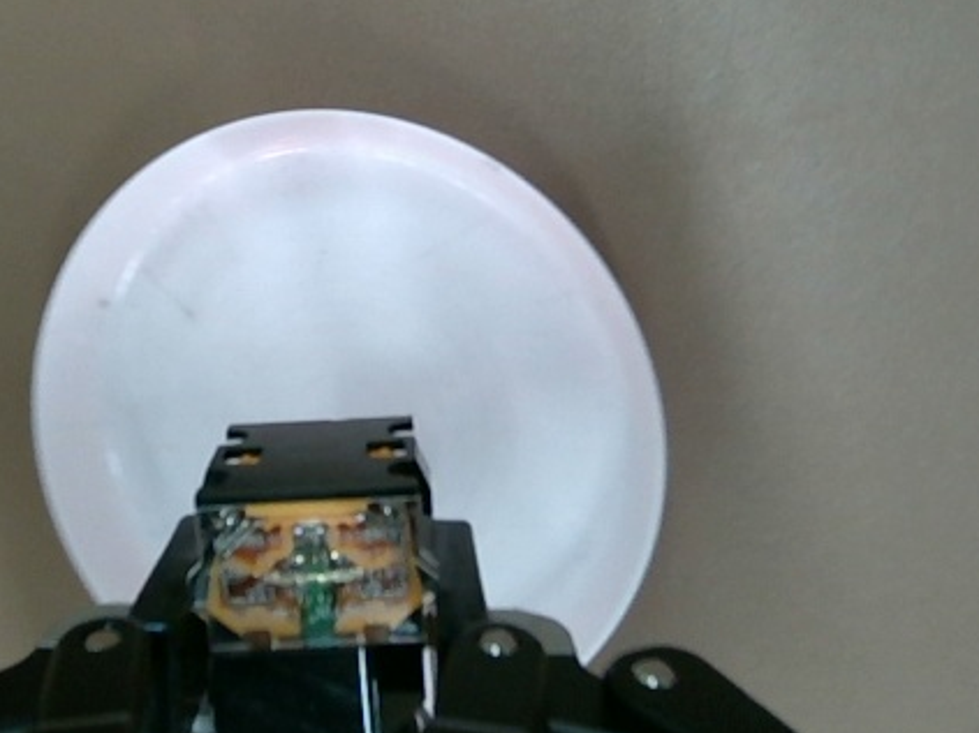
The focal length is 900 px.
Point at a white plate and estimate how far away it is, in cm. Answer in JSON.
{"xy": [304, 262], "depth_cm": 25.8}
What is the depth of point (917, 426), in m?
0.229
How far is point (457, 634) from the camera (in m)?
0.120
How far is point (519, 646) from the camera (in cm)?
11.5
